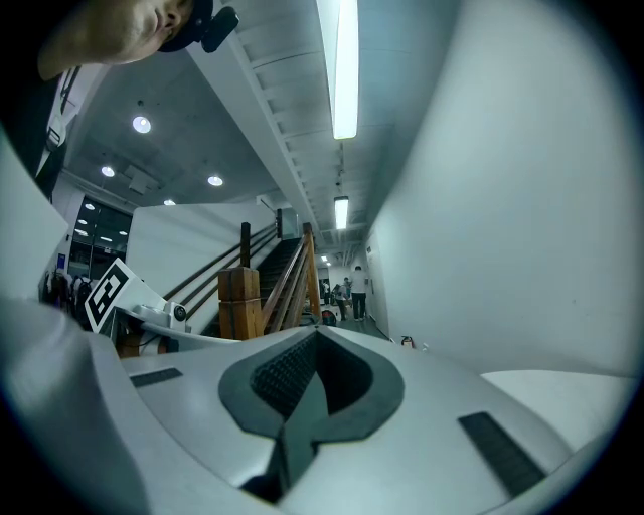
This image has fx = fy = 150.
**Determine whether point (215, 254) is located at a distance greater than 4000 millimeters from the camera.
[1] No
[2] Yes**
1

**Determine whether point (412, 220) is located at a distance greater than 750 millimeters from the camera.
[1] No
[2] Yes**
2

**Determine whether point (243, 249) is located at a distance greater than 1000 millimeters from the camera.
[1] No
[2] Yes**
2

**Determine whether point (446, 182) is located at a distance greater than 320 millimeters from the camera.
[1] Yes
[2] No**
1

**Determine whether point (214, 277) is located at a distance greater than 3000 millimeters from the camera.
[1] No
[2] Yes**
1

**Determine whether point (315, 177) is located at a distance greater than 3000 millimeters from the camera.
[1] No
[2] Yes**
1

